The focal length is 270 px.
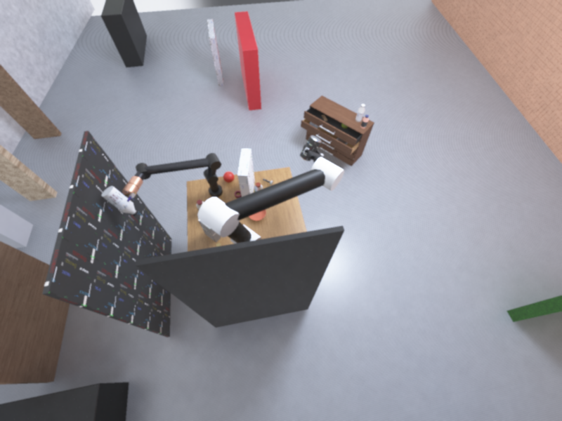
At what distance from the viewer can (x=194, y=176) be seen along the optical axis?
277.2cm

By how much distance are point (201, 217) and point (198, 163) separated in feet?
1.919

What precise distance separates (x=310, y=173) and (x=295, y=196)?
4.66 inches

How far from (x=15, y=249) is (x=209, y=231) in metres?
1.312

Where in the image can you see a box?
[246,172]

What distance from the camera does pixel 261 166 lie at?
284.9 cm

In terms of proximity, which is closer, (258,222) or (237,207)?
(237,207)

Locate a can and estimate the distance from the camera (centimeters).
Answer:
[311,146], 140.0 centimeters

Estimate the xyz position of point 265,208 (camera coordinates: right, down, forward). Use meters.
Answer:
(-0.064, -0.007, 1.099)

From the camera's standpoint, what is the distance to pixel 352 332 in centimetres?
203.2

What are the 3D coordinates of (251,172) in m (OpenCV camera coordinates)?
(-0.174, -0.224, 1.625)

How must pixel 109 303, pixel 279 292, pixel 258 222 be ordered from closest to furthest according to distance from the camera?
1. pixel 109 303
2. pixel 279 292
3. pixel 258 222

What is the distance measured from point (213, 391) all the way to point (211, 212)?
1481mm

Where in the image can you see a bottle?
(119,201)

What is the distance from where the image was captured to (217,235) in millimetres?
1523

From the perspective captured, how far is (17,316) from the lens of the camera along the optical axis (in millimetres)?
1657

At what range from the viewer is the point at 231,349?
196.2cm

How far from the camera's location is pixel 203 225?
1457 mm

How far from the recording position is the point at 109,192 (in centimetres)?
132.7

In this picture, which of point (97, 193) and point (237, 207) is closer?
point (237, 207)
